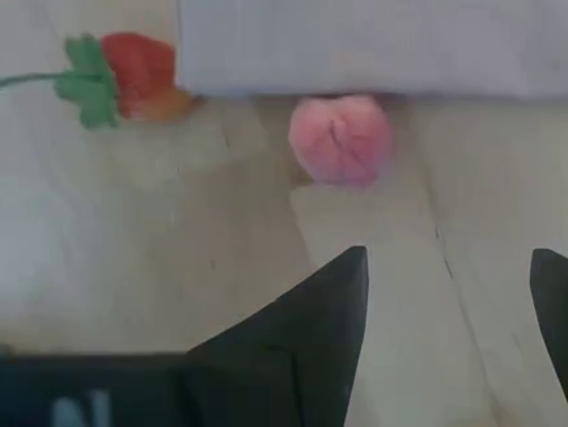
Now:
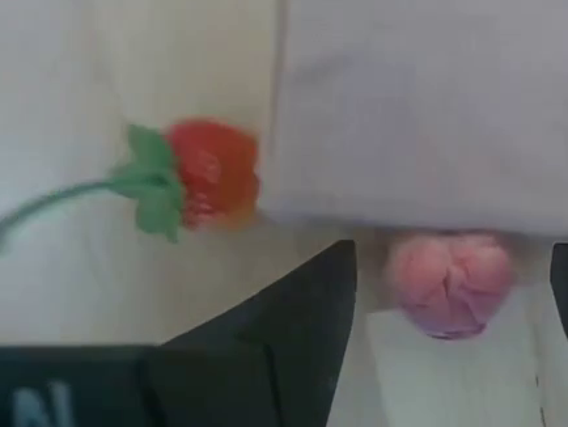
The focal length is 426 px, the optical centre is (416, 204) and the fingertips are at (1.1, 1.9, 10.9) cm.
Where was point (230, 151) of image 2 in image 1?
[152, 55]
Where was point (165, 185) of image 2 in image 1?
[99, 80]
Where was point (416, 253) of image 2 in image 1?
[308, 114]
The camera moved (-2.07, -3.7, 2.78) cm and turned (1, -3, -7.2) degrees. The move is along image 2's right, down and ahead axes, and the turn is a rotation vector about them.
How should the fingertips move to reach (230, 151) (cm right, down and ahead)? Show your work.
In image 1: (152, 55)
Lens distortion: small
With the camera's turn undone = (152, 55) rotated by (-1, 3, 7.2) degrees = (203, 38)
Parallax in y = 38 - 151 = -113 px
Pixels from centre = 38 - 204 = -166 px
Depth = (focal length * move down - pixels from centre * move ahead) / parallax = (426 * (-3.7) - (-166) * 2.78) / (-113) = (-1576.2 - (-461.48)) / (-113) = -1114.72 / (-113) = 9.9 cm
Right of the camera = (x - centre x) * depth / focal length = (230 - 416) * 9.9 / 426 = -4.3 cm
Down from the camera = (y - centre y) * depth / focal length = (151 - 204) * 9.9 / 426 = -1.2 cm
Offset = (right, down, depth) - fingertips = (-4.3, -1.2, 9.9) - (1.1, 1.9, 10.9) = (-5.4, -3.1, -1.0) cm
Between the fingers? no
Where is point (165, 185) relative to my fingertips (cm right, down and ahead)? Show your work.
In image 1: (99, 80)
Lens distortion: small
With the camera's turn undone = (99, 80) rotated by (-1, 3, 7.2) degrees = (151, 56)
Parallax in y = 56 - 185 = -129 px
Pixels from centre = 56 - 204 = -148 px
Depth = (focal length * move down - pixels from centre * move ahead) / parallax = (426 * (-3.7) - (-148) * 2.78) / (-129) = (-1576.2 - (-411.44)) / (-129) = -1164.76 / (-129) = 9.0 cm
Right of the camera = (x - centre x) * depth / focal length = (165 - 416) * 9.0 / 426 = -5.3 cm
Down from the camera = (y - centre y) * depth / focal length = (185 - 204) * 9.0 / 426 = -0.4 cm
Offset = (right, down, depth) - fingertips = (-5.3, -0.4, 9.0) - (1.1, 1.9, 10.9) = (-6.4, -2.3, -1.9) cm
Between the fingers? no
